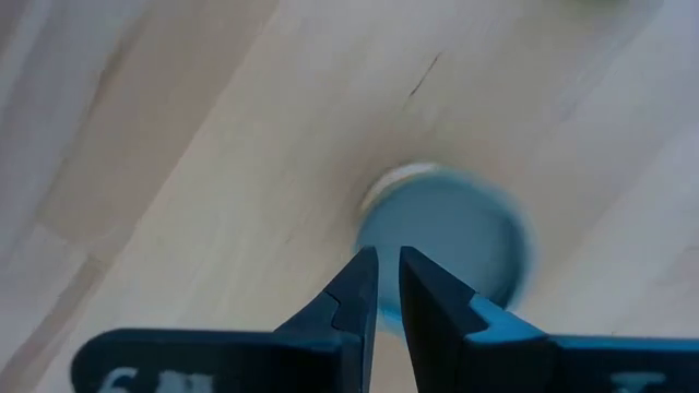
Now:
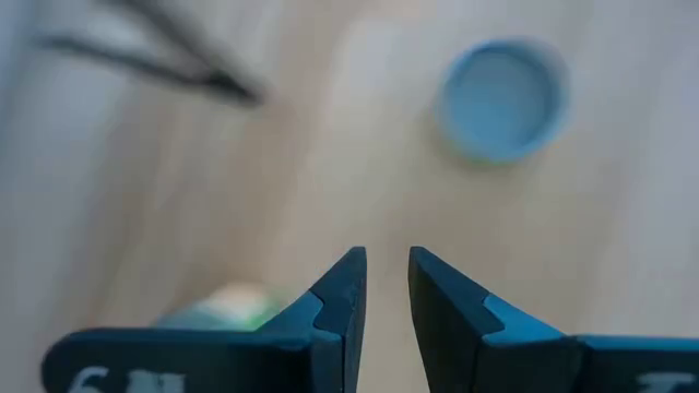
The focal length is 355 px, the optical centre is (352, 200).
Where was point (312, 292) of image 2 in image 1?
on the gripper
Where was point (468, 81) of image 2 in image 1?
out of view
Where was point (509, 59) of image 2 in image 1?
out of view
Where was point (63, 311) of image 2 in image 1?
out of view
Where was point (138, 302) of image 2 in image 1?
[61, 30]
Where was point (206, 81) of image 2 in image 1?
out of view
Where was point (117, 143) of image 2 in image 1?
out of view
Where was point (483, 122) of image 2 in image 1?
out of view
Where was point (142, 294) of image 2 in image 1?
[69, 19]
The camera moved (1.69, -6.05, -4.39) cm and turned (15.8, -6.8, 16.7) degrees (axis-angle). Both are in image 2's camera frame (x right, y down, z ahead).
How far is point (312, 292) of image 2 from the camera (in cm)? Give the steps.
Match in image 1: it moves with the camera, so can't triangulate
Estimated depth ≈ 7.3 cm
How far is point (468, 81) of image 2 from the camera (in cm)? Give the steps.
Match in image 1: out of view, so can't triangulate
Estimated depth ≈ 19.2 cm
